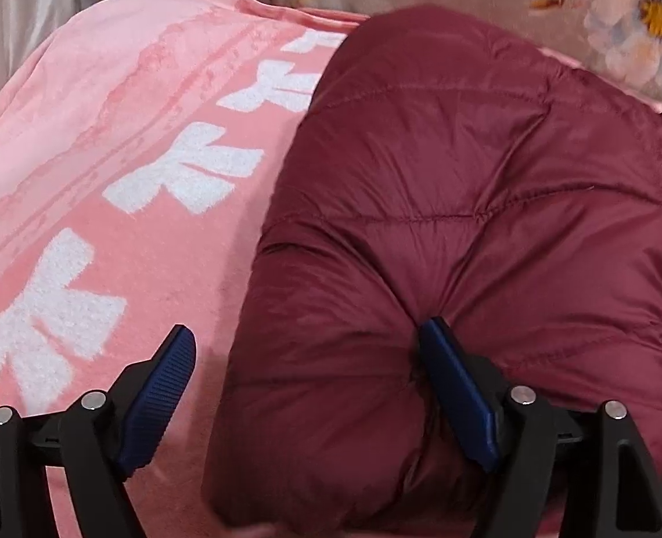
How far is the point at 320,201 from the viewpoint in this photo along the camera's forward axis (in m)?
0.118

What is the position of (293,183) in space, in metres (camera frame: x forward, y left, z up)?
(0.127, 0.013, 0.031)

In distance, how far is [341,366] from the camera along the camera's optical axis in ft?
0.316

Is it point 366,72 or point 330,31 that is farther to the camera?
point 330,31

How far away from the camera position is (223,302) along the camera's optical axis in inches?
6.55

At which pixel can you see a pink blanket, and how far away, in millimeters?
[74, 212], 203 millimeters

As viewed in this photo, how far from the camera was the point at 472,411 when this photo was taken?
0.074 m

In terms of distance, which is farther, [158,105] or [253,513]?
[158,105]

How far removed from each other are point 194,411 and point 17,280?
0.494 ft

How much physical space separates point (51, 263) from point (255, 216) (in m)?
0.135

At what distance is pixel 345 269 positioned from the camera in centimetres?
10.9

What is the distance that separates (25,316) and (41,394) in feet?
0.176

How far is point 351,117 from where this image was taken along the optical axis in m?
0.134

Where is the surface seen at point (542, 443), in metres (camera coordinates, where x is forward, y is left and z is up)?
(0.058, -0.043, -0.037)

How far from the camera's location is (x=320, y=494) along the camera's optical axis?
78 mm

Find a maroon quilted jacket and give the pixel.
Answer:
(481, 212)

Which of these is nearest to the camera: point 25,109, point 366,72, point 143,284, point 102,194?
point 366,72

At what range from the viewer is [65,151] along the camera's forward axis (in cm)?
26.3

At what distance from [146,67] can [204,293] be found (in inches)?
12.11
